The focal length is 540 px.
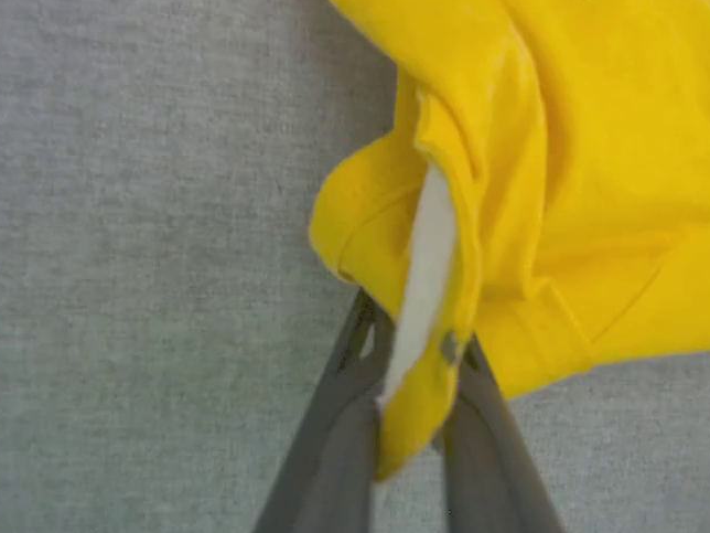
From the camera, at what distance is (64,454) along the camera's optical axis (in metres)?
0.113

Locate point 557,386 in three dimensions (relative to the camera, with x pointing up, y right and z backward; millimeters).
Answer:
(-30, 52, -134)

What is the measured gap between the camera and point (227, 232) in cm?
11.8

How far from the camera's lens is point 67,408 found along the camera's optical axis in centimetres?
11.3

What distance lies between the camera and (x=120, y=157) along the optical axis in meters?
0.113

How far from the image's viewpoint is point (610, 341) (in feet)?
0.388

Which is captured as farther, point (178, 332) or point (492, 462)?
point (178, 332)

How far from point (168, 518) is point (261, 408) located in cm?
3.0

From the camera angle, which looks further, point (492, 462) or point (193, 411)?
point (193, 411)

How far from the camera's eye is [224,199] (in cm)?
11.7

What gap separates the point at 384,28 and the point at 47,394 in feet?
0.322

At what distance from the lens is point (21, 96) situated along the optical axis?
0.360 ft

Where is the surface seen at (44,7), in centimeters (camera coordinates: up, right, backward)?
(5.3, -6.3, -11.0)

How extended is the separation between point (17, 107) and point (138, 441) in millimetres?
72

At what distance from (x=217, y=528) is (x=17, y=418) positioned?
47mm

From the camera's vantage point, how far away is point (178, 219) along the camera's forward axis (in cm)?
11.6

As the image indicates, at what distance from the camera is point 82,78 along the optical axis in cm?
11.2

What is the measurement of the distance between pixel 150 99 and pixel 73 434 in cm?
7.1

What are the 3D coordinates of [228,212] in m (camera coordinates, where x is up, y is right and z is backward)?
(0.012, -0.027, -0.117)

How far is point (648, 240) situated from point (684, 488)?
0.264 ft

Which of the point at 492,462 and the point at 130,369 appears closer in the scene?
the point at 492,462
